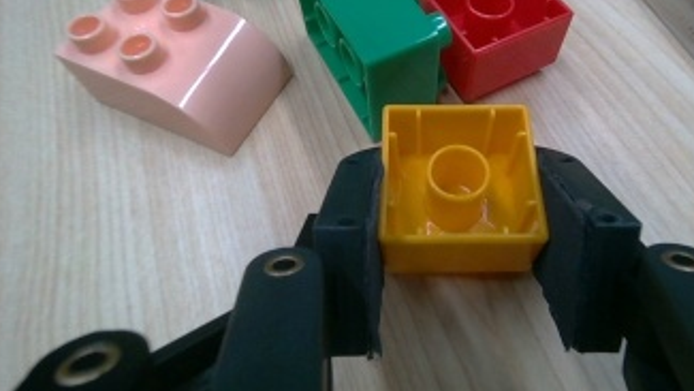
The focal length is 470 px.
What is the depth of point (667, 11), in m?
0.155
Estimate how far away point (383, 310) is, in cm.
10.3
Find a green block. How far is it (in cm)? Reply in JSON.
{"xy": [366, 28], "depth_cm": 9.2}
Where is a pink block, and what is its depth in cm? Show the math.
Location: (174, 60)
Edge pixels: (149, 120), (199, 2)
Apparent size = √((199 - 149)² + (120 - 2)²) = 128 px
True size ≈ 3.4 cm
Distance from the camera = focal length · true size / apparent size = 470 · 3.4 / 128 = 12.5 cm
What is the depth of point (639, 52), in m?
0.145
